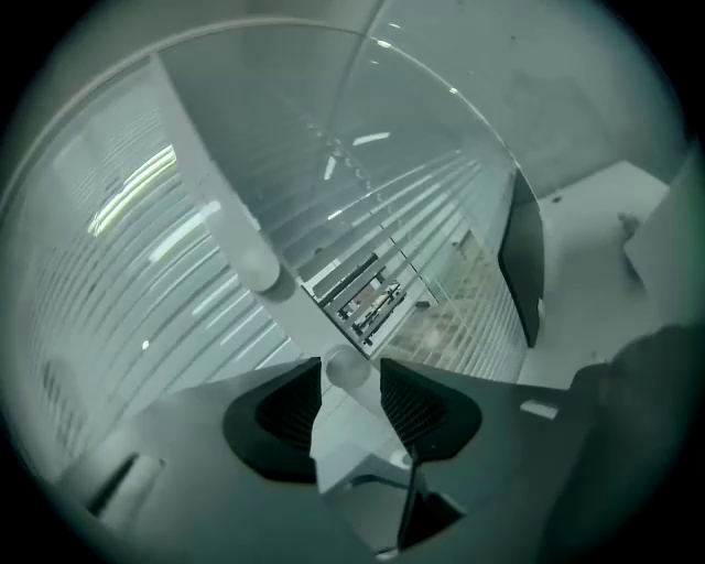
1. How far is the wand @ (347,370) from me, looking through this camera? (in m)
0.111 metres
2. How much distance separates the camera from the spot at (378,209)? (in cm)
19.3 centimetres
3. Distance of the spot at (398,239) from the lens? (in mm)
199 millimetres
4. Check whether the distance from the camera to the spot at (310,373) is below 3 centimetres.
no
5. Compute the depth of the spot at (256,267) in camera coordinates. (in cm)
10.8 centimetres
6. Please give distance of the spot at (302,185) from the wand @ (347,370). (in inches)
7.1 inches
